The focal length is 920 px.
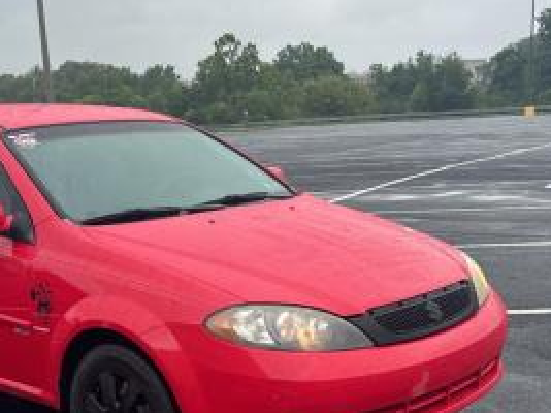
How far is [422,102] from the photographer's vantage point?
7342cm

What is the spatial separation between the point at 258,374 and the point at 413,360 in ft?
2.01

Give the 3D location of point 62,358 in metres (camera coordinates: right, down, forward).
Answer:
(-0.90, 0.64, 3.83)

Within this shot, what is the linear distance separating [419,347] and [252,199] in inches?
54.9

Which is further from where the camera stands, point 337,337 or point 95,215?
point 95,215

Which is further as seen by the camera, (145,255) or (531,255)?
(531,255)

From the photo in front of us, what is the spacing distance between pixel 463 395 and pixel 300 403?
84 cm

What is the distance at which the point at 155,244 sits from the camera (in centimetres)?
376

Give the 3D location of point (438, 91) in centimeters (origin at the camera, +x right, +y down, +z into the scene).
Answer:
(1310, -916, 7509)

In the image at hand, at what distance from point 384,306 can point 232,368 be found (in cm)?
65

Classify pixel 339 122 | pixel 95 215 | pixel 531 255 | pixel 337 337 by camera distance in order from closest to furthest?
pixel 337 337, pixel 95 215, pixel 531 255, pixel 339 122

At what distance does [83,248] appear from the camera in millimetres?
3815

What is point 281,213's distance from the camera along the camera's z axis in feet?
14.3

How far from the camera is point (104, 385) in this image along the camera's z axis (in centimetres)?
372

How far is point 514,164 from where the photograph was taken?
19738mm

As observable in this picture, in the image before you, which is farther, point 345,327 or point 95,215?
point 95,215

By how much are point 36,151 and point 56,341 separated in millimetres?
1061

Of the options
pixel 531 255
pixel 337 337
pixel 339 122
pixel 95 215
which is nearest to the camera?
pixel 337 337

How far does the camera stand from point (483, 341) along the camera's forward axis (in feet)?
12.6

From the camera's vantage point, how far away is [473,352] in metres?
3.75

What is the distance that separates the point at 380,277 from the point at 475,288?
1.97ft

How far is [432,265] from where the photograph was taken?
395cm

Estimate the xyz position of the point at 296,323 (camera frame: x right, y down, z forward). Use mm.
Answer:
(76, 434, 3396)
